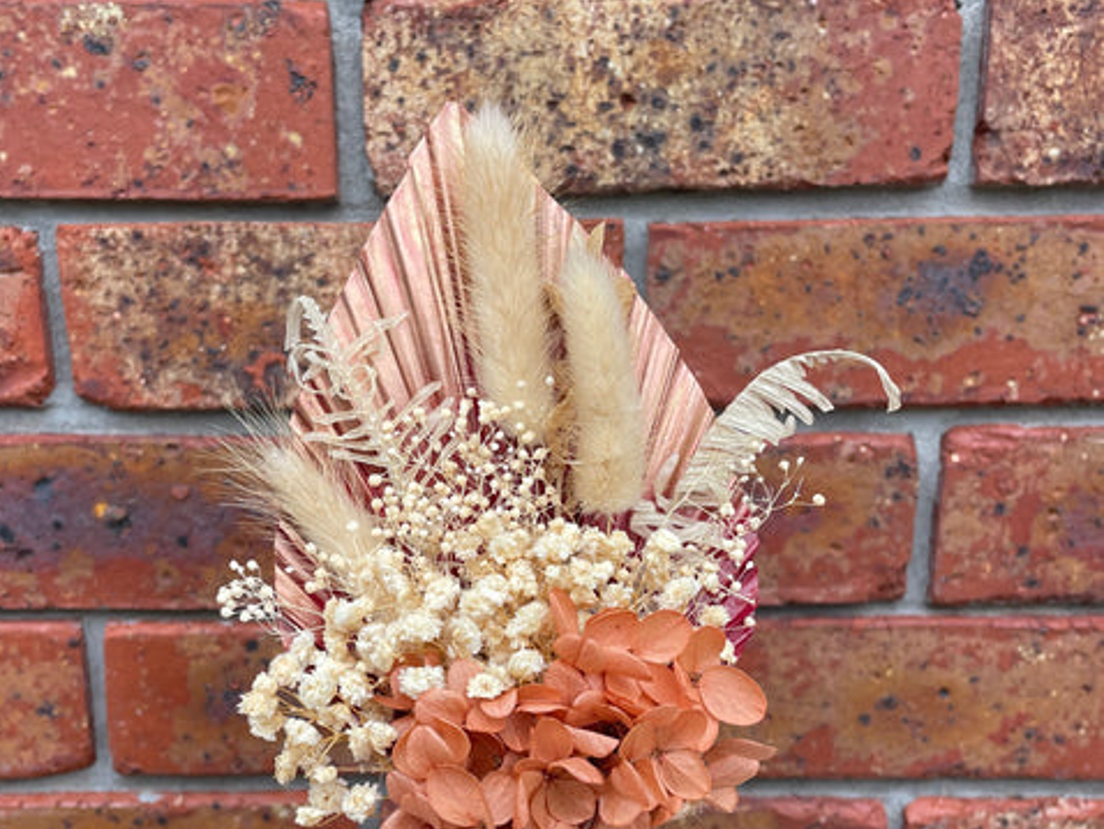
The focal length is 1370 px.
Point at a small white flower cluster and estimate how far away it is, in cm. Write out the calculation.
Location: (451, 594)
Edges: (243, 705), (737, 520)
Apparent size = √((737 - 243)² + (705 - 520)²) = 528 px
Actual size ≈ 13.4 cm
Depth = focal length × actual size / apparent size = 1370 × 13.4 / 528 = 34.8 cm
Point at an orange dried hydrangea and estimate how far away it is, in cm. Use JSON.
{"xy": [573, 758], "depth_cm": 33.2}
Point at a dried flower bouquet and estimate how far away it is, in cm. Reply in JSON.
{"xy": [511, 562], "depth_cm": 34.3}
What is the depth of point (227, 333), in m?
0.44
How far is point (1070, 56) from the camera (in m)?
0.42
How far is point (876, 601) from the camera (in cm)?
46.1
